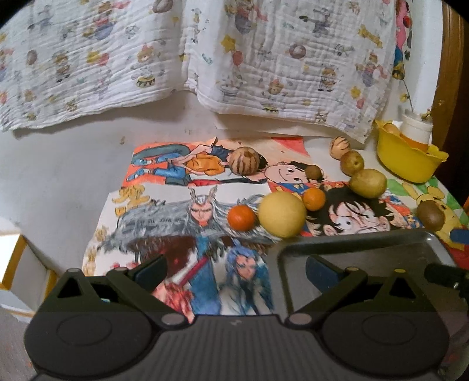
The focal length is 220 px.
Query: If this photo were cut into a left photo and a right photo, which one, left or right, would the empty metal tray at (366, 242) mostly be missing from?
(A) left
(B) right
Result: (A) left
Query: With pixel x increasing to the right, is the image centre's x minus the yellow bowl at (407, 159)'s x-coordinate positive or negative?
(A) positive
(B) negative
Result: (B) negative
